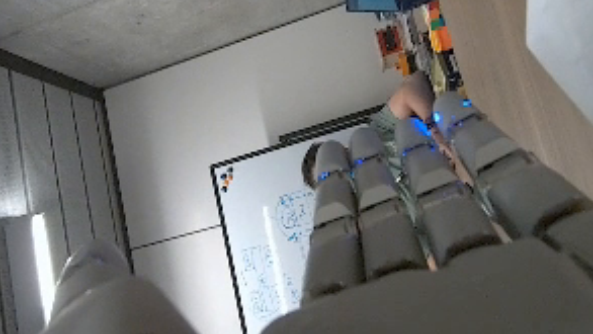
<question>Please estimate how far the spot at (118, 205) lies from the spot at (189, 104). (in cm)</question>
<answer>64.7cm</answer>
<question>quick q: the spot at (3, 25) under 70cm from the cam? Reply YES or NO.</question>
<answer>NO</answer>
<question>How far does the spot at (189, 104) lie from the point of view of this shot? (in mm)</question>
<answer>2492mm</answer>
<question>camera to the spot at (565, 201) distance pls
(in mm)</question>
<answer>84mm</answer>
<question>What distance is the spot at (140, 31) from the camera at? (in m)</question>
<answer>2.081m</answer>
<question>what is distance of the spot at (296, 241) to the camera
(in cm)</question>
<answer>182.1cm</answer>
